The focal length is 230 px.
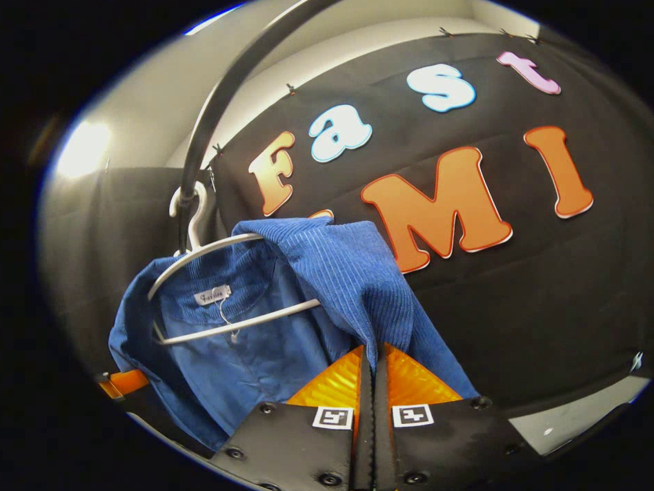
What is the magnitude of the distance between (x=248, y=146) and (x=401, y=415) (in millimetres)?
1170

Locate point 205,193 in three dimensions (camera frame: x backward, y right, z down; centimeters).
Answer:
(-24.9, -16.2, -7.6)

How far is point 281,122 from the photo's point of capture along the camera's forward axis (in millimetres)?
876

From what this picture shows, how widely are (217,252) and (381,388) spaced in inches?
9.85

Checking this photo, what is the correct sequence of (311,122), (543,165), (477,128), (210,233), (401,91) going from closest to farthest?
(543,165) < (477,128) < (401,91) < (311,122) < (210,233)

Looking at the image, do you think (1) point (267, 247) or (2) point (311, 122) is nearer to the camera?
(1) point (267, 247)

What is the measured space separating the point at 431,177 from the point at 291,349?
58.8cm

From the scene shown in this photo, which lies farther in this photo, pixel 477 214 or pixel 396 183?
pixel 396 183

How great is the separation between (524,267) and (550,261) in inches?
3.73

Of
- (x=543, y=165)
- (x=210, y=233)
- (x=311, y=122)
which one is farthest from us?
(x=210, y=233)

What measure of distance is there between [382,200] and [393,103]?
41.9 cm

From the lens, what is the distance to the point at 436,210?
1.795 ft

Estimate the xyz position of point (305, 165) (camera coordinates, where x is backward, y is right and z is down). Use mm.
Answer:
(-812, -93, -352)

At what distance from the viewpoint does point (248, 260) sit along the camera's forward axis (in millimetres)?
252

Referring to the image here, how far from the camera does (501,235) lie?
1.485ft

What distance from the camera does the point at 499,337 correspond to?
464 mm

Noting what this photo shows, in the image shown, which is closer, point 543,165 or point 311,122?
point 543,165

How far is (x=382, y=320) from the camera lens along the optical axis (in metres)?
0.151

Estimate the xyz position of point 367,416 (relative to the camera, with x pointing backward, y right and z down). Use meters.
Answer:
(-0.062, 0.011, 0.077)

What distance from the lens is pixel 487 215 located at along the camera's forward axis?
47.2 cm

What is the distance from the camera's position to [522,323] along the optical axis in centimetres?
42.3

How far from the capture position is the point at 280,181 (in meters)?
0.883

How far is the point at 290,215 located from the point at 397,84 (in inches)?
28.25
